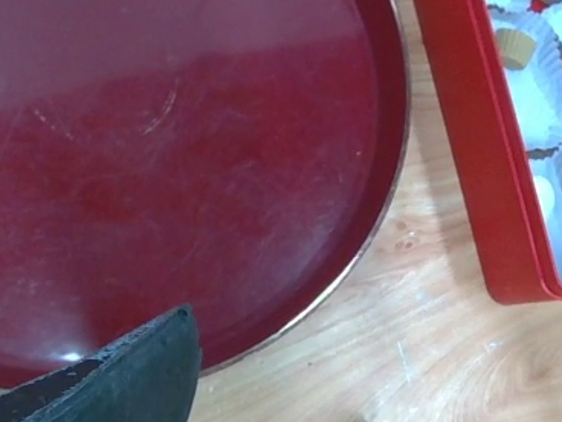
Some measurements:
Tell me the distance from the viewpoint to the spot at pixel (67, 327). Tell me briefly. About 31.3 cm from the camera.
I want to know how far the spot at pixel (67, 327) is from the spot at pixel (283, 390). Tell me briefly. roughly 10.3 cm
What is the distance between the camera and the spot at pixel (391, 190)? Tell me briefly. Approximately 33.0 cm.
